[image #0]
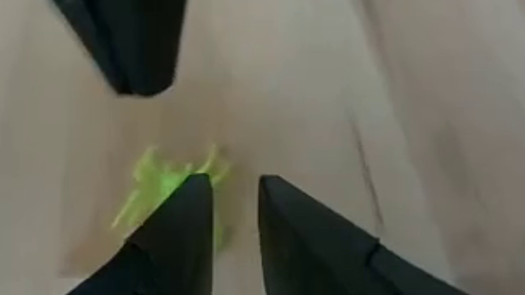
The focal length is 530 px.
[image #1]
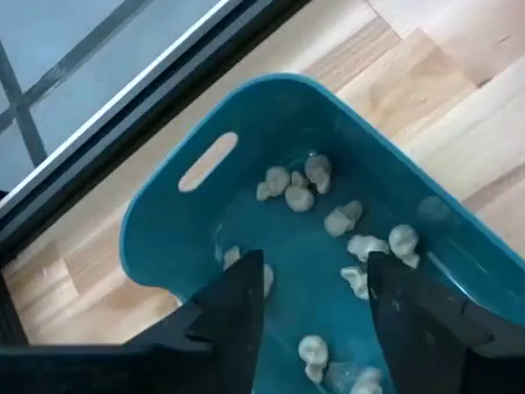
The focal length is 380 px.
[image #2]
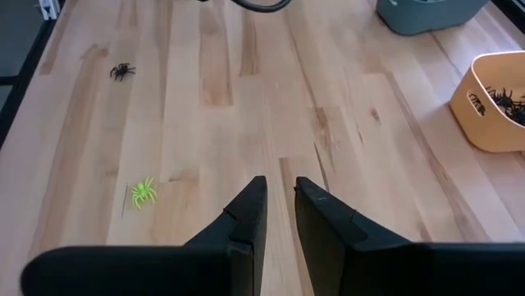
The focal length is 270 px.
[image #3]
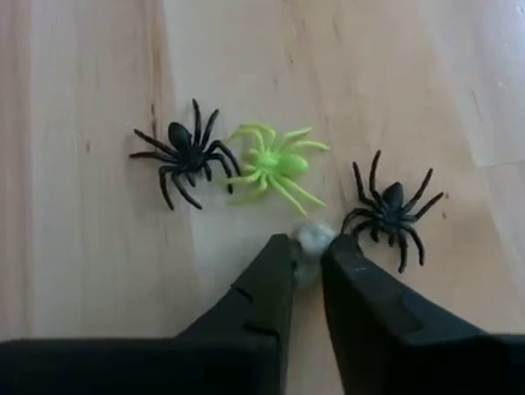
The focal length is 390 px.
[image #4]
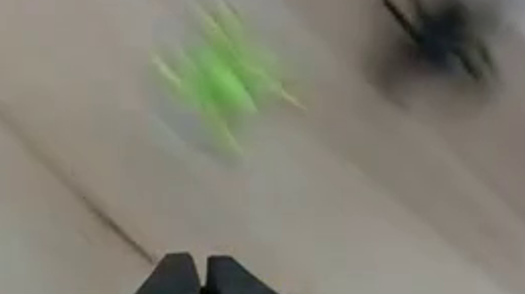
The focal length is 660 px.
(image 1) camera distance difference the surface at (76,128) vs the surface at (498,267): 1279 mm
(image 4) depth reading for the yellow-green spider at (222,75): 155 mm
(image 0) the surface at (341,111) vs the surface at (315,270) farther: the surface at (341,111)
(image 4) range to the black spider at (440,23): 149 mm
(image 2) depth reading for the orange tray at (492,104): 261 mm
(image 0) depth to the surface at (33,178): 141 mm
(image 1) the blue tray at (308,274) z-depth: 177 mm
